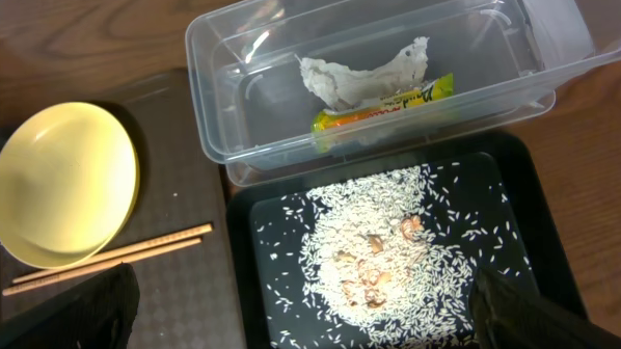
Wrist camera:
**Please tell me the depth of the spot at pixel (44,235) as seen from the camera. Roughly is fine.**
about 15 inches

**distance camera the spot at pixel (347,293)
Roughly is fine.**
about 13 inches

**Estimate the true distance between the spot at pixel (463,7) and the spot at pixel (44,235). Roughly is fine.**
about 21 inches

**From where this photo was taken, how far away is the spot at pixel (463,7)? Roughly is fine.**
about 14 inches

